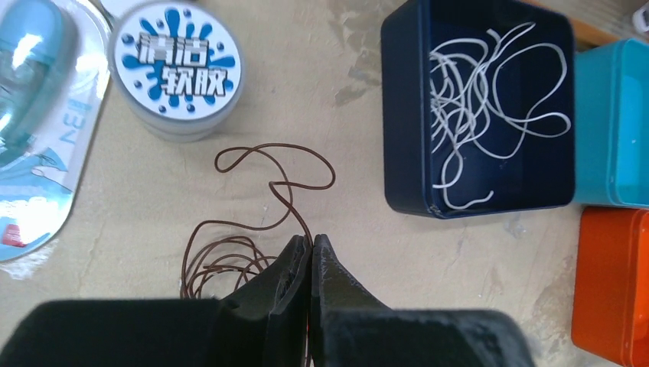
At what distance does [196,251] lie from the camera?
9.18 inches

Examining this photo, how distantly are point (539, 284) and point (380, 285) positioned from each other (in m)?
0.227

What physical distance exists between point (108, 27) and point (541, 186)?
0.404 metres

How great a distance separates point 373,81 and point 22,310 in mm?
294

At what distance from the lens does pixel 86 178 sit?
206 millimetres

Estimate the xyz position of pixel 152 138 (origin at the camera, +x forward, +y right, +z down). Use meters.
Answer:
(0.221, -0.119, -0.032)

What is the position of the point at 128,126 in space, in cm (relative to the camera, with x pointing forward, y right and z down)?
(21.5, -13.2, -4.0)

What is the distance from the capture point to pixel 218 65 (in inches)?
6.76

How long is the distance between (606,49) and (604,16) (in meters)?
0.116

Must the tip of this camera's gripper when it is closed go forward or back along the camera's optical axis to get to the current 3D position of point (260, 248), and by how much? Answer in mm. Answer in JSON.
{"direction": "forward", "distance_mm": 104}

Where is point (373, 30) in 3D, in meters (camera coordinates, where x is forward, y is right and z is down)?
(0.290, 0.039, -0.138)

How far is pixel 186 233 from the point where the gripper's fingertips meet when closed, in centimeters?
12.4

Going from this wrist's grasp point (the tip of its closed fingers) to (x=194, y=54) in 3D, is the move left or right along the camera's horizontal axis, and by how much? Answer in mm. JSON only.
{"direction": "left", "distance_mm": 61}

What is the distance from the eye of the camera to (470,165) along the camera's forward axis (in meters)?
0.337

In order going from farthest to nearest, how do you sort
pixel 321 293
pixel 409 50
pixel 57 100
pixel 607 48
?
pixel 607 48 > pixel 409 50 > pixel 57 100 > pixel 321 293

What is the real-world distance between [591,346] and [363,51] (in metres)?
0.440

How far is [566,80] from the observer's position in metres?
0.319

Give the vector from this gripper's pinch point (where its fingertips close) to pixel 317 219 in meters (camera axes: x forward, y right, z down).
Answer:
(0.123, -0.002, 0.002)

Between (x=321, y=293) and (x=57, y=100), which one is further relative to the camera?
(x=57, y=100)

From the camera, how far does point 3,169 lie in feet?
0.615

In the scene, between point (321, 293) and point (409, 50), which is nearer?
point (321, 293)

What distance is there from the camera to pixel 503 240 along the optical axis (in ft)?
1.189

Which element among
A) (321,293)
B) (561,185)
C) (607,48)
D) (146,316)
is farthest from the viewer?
(607,48)

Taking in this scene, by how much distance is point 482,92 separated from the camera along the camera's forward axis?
13.02 inches

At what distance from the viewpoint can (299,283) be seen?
0.089m

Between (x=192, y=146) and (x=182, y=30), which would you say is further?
(x=192, y=146)

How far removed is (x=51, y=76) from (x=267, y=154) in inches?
5.35
